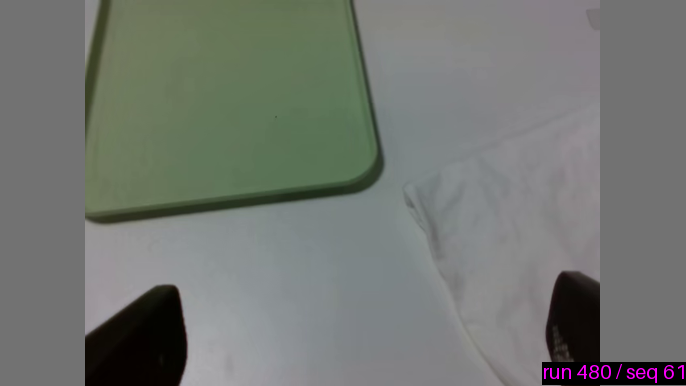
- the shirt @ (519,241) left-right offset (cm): right by 14.4
